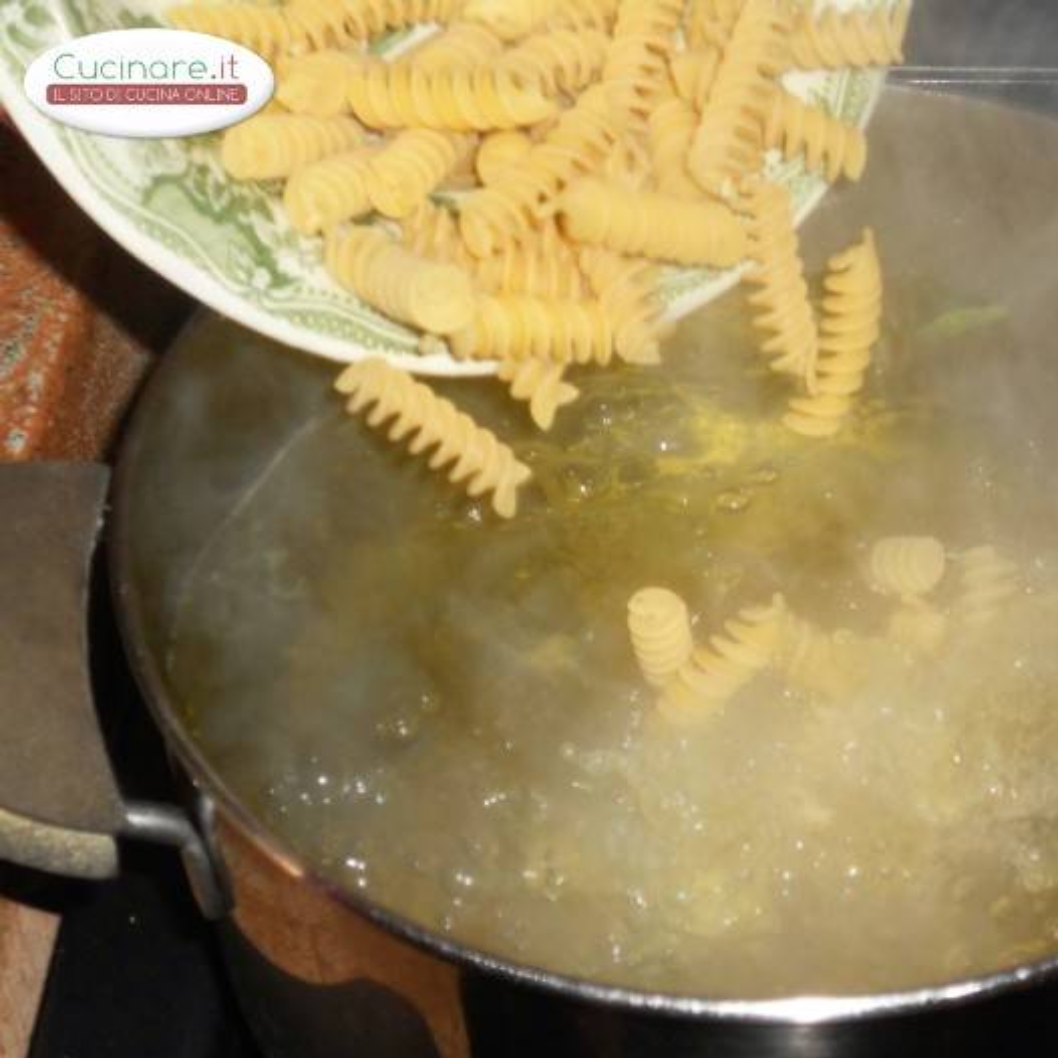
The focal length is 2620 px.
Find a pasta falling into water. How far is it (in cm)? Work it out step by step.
Pixel: (841, 340)
Edges: (817, 437), (871, 234)
Size in pixels = sqrt((871 - 817)^2 + (437 - 234)^2) = 210 px
Real size ≈ 3.9 cm
Depth = focal length * real size / size in pixels = 2620 * 3.9 / 210 = 48.7 cm
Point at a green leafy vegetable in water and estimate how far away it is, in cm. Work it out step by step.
Pixel: (962, 320)
Edges: (918, 332), (1006, 308)
Size in pixels = sqrt((1006 - 918)^2 + (332 - 308)^2) = 91 px
Real size ≈ 2.0 cm
Depth = focal length * real size / size in pixels = 2620 * 2.0 / 91 = 57.6 cm
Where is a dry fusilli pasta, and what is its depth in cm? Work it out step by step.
Pixel: (443, 99)
Edges: (348, 91), (556, 107)
Size in pixels = sqrt((556 - 348)^2 + (107 - 91)^2) = 209 px
Real size ≈ 3.5 cm
Depth = focal length * real size / size in pixels = 2620 * 3.5 / 209 = 43.9 cm
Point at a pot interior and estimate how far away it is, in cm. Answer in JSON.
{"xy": [932, 725], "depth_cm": 48.4}
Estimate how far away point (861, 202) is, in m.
0.559
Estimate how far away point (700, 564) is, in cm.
52.8
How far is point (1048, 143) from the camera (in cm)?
51.7
